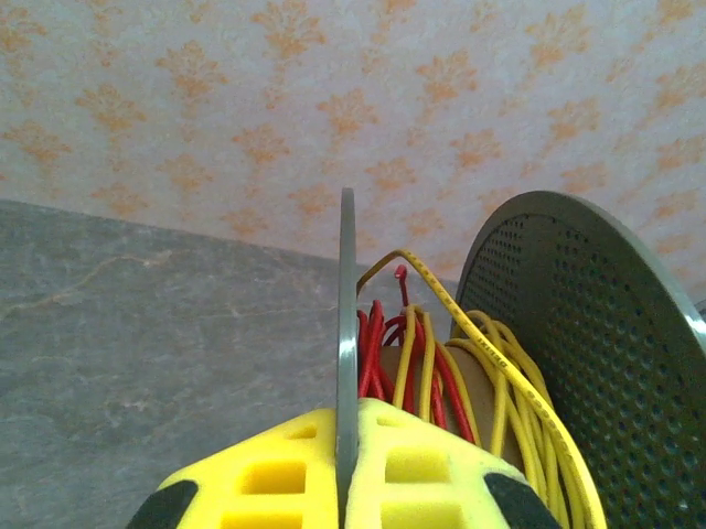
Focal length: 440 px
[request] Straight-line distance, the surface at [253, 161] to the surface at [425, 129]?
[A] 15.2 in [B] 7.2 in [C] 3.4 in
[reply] B
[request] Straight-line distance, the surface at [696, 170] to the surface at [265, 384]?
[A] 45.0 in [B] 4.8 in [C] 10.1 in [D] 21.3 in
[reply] D
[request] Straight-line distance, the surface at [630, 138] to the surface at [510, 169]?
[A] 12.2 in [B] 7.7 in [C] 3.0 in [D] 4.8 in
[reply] D
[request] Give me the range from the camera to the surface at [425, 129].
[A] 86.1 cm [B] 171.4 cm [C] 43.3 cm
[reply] C
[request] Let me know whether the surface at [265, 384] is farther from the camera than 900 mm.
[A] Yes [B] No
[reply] B
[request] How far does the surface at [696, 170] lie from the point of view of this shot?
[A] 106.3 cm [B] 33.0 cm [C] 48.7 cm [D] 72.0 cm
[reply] C
